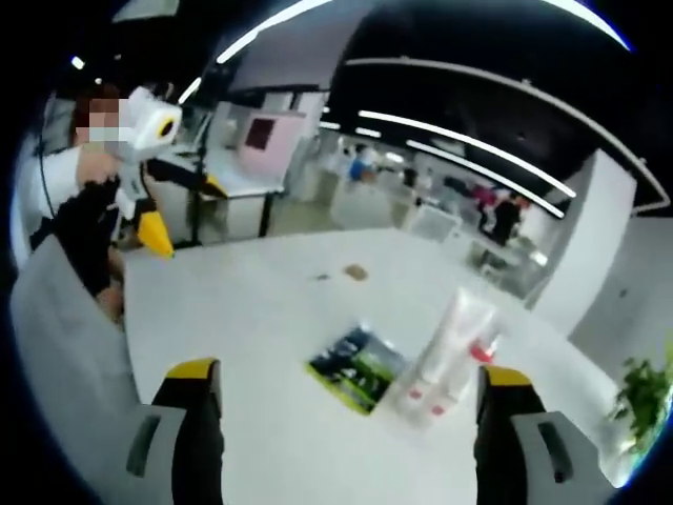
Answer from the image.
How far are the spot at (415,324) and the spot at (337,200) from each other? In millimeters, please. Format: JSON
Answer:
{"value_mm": 2700}
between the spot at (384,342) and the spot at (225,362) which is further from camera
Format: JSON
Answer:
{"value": "spot at (384,342)"}
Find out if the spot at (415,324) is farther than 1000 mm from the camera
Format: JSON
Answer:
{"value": false}
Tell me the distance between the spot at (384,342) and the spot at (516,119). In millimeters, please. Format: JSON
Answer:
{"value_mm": 3844}
